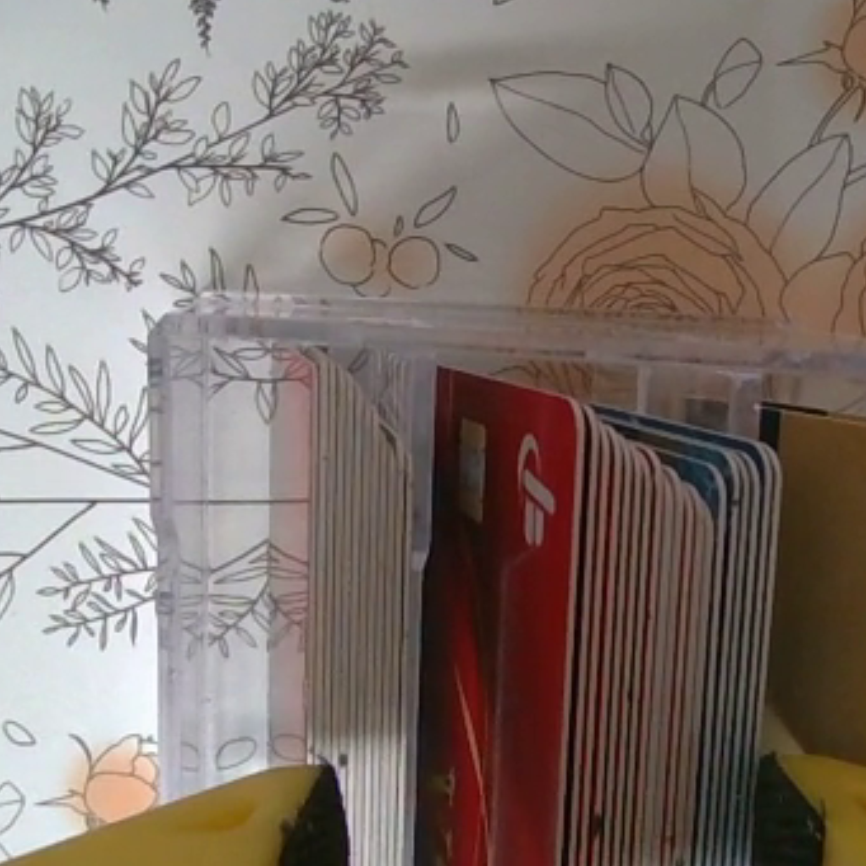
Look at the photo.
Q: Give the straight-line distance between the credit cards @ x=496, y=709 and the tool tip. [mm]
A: The credit cards @ x=496, y=709 lies roughly 10 mm from the fingertips.
